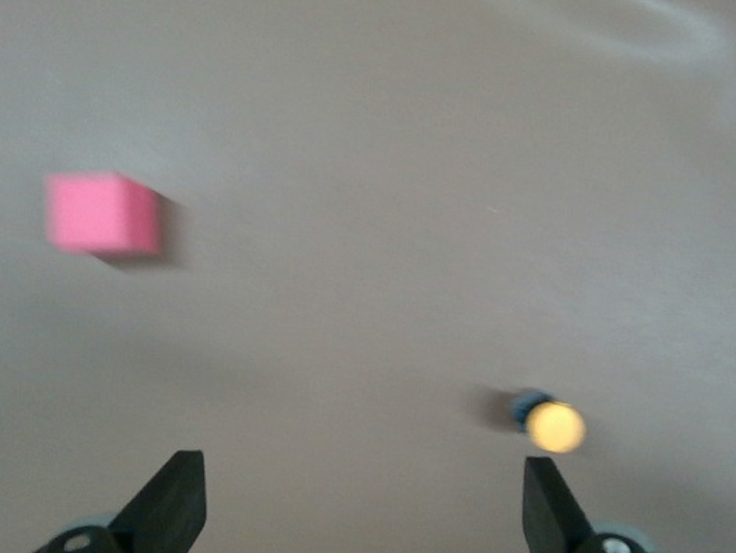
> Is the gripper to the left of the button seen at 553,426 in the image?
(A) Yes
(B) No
(A) Yes
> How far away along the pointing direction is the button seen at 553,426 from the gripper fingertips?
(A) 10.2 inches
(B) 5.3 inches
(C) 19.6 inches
(A) 10.2 inches
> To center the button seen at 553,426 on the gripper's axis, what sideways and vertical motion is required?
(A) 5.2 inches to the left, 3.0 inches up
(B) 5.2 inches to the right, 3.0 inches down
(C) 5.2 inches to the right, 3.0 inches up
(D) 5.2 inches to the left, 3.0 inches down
(B) 5.2 inches to the right, 3.0 inches down
